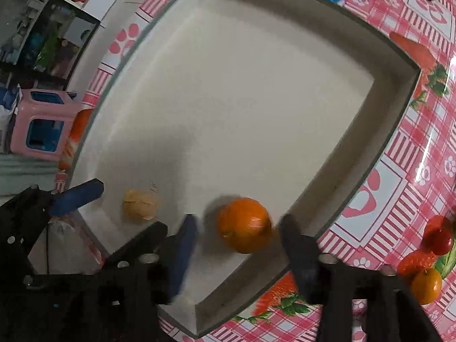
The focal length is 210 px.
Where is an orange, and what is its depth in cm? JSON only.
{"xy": [243, 230], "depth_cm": 12.6}
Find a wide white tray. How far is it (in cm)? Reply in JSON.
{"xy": [236, 77], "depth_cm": 15.6}
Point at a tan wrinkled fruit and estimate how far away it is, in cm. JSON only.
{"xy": [138, 205], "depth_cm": 15.5}
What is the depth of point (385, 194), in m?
0.131
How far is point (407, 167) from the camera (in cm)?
12.5
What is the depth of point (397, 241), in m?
0.126
